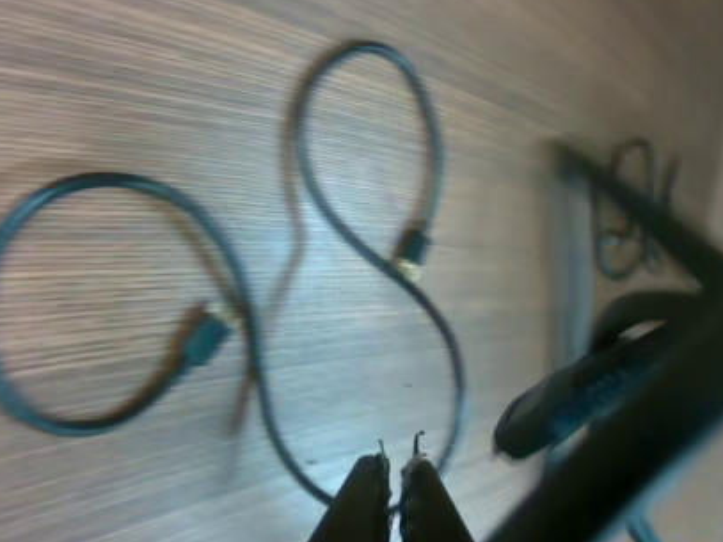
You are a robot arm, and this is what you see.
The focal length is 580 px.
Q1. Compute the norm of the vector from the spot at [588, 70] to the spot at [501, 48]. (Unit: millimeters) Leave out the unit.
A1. 128

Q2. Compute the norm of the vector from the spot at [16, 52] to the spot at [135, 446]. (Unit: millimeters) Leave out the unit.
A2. 162

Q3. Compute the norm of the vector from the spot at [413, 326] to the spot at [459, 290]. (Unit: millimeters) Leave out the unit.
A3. 50

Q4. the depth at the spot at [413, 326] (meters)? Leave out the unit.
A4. 0.37

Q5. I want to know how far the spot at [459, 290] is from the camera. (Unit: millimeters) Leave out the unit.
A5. 402

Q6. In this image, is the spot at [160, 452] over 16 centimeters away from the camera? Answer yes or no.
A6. Yes

